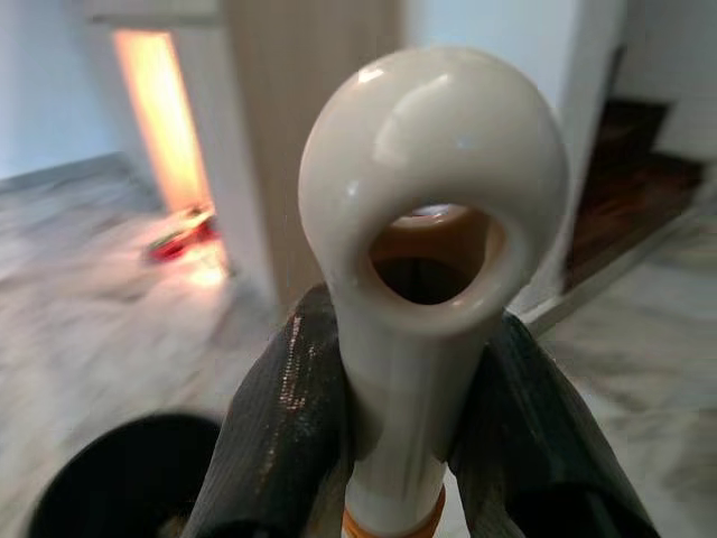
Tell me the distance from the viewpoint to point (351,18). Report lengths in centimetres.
Looking through the camera, point (351,18) is about 97.2cm away.

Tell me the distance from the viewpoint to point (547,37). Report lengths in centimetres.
Looking through the camera, point (547,37) is about 86.6cm away.

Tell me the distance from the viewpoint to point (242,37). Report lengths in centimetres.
Looking through the camera, point (242,37) is about 87.8cm away.

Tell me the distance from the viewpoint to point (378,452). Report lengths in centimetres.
Looking through the camera, point (378,452) is about 7.5cm away.

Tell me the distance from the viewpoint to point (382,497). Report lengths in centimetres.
Looking through the camera, point (382,497) is about 8.8cm away.

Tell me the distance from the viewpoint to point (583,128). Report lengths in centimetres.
Looking through the camera, point (583,128) is about 96.1cm away.

